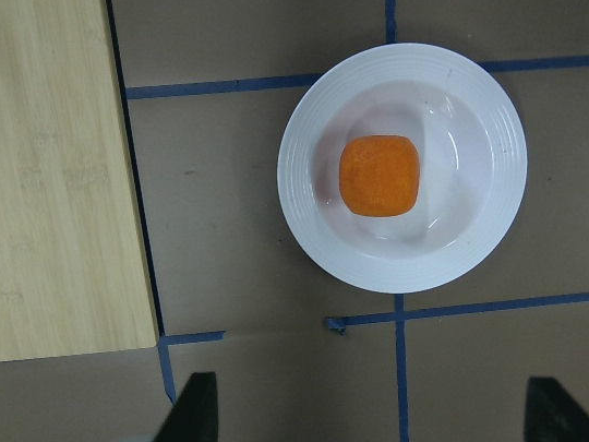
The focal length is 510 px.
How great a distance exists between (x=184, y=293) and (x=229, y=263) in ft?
0.174

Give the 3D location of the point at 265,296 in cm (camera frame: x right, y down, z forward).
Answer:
(-2.8, 7.4, 50.1)

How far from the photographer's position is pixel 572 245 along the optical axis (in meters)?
0.501

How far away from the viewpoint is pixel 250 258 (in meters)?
0.490

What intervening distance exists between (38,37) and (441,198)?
37.6cm

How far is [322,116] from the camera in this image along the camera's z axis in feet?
1.415

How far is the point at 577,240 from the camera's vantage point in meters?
0.500

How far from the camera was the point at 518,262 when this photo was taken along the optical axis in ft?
1.654

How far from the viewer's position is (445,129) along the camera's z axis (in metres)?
0.458

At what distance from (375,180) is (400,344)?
201mm

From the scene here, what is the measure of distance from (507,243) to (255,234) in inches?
9.88

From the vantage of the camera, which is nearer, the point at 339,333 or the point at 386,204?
the point at 386,204

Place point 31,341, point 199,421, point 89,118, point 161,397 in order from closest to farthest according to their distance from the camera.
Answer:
point 199,421 < point 89,118 < point 31,341 < point 161,397

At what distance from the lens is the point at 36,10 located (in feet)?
1.372

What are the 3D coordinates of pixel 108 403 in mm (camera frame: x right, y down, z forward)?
(-190, 186, 522)

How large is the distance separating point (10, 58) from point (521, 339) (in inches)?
21.66

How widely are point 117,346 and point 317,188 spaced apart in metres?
0.247

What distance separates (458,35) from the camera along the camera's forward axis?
0.447 metres

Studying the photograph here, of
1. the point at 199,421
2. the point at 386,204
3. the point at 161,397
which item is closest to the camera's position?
the point at 199,421

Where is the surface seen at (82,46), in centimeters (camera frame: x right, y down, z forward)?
(-17.5, -14.4, 42.6)

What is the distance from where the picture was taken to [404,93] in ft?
1.437

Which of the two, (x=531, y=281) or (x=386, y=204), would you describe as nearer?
(x=386, y=204)
